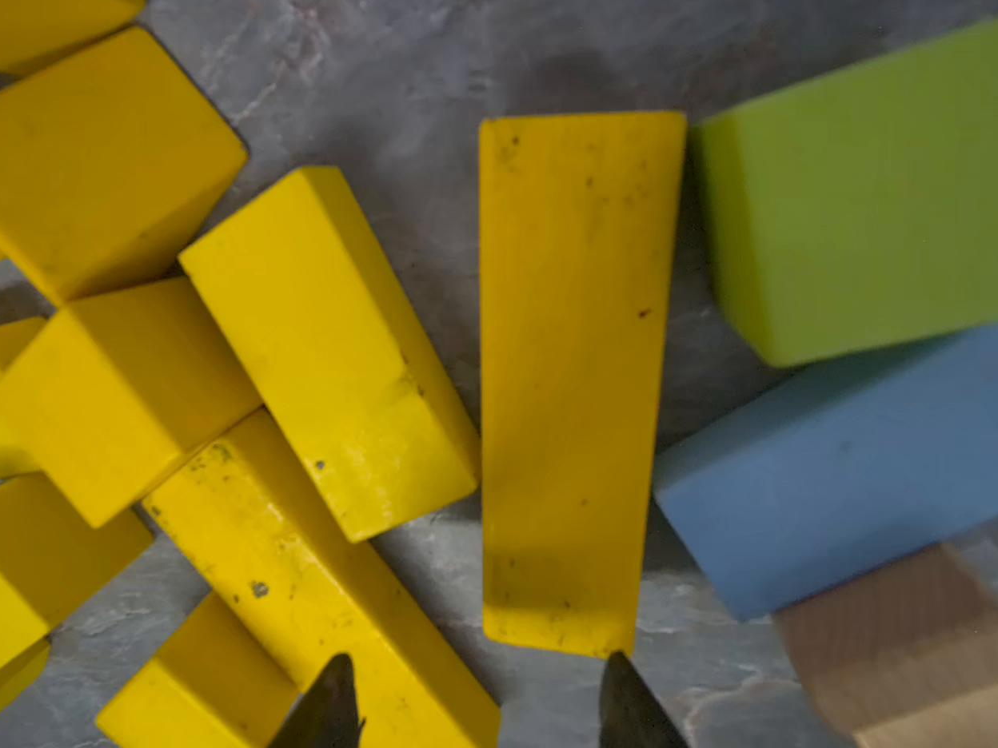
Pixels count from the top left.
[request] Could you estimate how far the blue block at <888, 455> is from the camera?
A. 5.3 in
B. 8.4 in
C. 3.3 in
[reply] C.
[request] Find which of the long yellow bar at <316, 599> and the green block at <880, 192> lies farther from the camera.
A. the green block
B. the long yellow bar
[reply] B.
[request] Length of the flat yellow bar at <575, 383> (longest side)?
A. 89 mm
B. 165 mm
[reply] A.
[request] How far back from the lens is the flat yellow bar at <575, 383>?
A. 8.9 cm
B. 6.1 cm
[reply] A.
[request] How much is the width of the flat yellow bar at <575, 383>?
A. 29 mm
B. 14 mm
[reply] A.
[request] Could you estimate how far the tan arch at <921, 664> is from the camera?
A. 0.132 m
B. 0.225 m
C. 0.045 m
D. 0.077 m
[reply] D.
